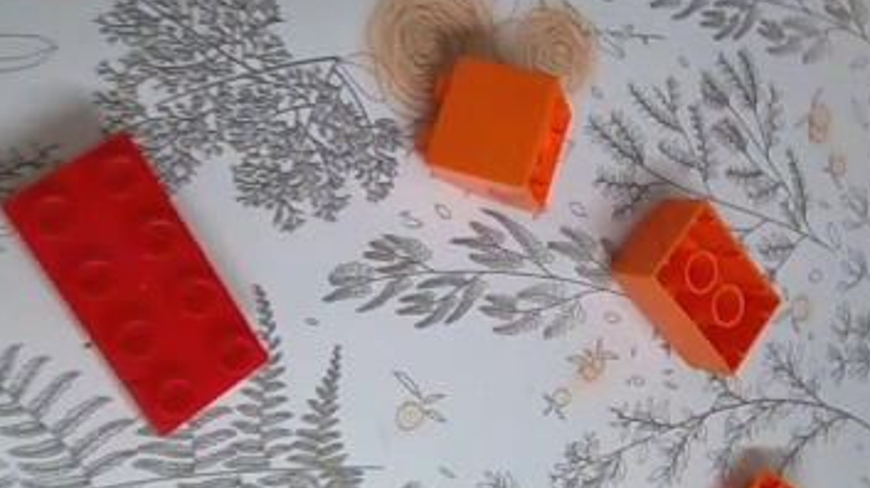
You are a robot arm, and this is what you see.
Q1. Okay, the flat red brick at (x=136, y=277) versus the tabletop at (x=368, y=124): which one's closer to the camera? Use a full sentence.
A1. For the flat red brick at (x=136, y=277) versus the tabletop at (x=368, y=124), closer to the camera is the flat red brick.

Q2. Does the flat red brick at (x=136, y=277) fit in 50 mm of space side to side? Write 1 for yes and 0 for no.
A2. 1

Q3. What's the straight distance from the tabletop at (x=368, y=124) over to the flat red brick at (x=136, y=277)? Reply in plain English.
A3. Straight-line distance, the tabletop at (x=368, y=124) to the flat red brick at (x=136, y=277): 78 mm.

Q4. What's the biggest dimension of the flat red brick at (x=136, y=277)? Use a full sentence.
A4. In the real world, the longest dimension of the flat red brick at (x=136, y=277) is about 63 mm.

